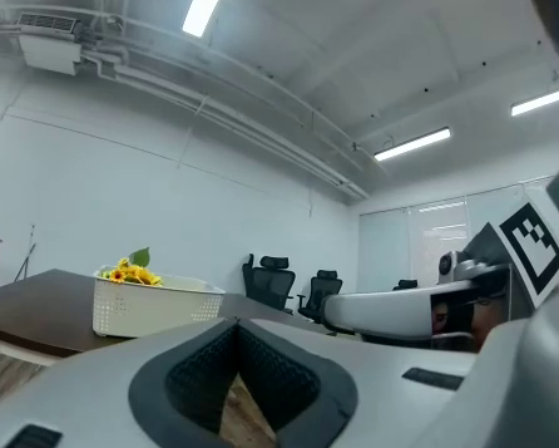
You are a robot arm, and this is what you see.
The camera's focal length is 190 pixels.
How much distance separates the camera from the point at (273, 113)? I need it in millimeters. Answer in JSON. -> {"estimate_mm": 3050}
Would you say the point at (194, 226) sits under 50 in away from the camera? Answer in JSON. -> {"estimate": false}
